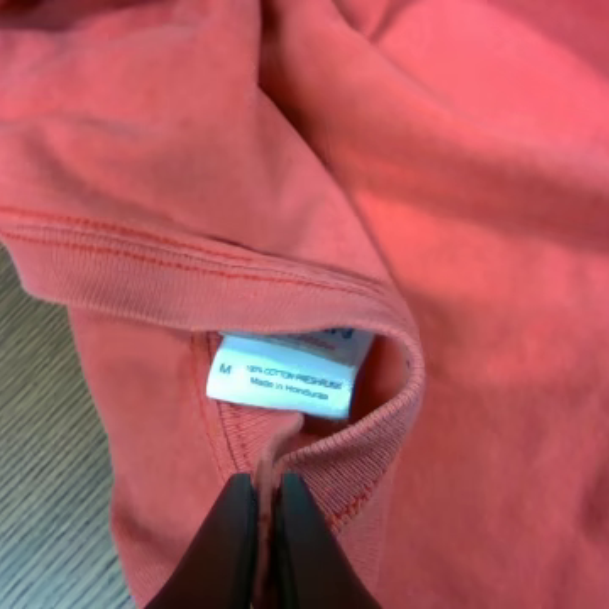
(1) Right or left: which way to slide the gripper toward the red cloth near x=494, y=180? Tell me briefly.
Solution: The red cloth? right.
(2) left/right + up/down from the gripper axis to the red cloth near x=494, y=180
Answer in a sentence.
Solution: It's 5.7 centimeters right and 4.0 centimeters up.
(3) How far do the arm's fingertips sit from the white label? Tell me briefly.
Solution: Estimated at 3.5 centimeters.
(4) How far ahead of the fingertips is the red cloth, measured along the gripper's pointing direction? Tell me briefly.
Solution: 6.7 centimeters ahead.
